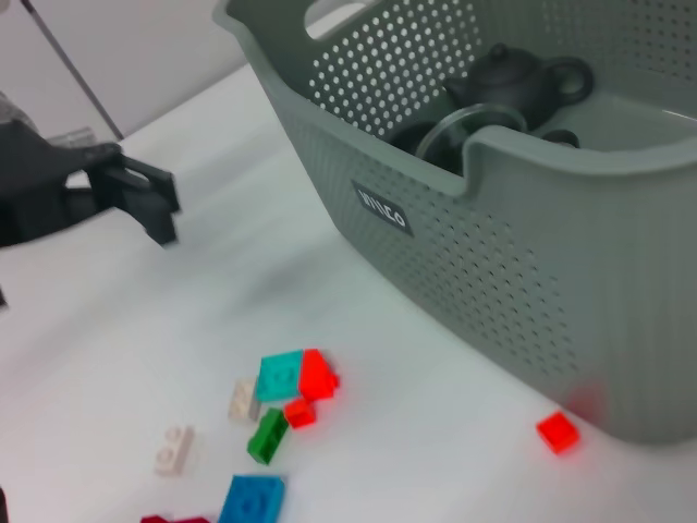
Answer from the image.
### How far away from the viewer does the grey-green storage bin sit (centimetres)? Round it.
26 centimetres

### Compute the norm of the vector from the dark teapot seen at <509, 76> to the red block seen at <560, 435>. Report lengths in centimetres. Round it.
30 centimetres

### Compute the depth of the dark teapot in camera coordinates. Report lengths in centimetres. Round it.
53 centimetres

